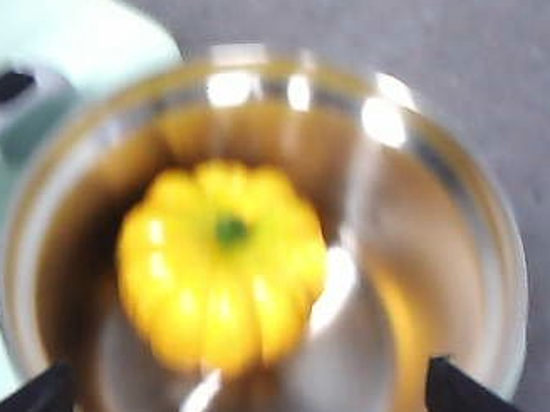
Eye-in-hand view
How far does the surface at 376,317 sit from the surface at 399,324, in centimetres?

1.1 centimetres

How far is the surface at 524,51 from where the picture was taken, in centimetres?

47.1 centimetres

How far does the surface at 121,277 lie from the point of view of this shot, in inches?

10.5 inches

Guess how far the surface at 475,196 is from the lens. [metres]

0.237 metres

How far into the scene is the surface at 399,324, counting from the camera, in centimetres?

28.1 centimetres

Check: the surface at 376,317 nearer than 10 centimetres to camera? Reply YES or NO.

NO

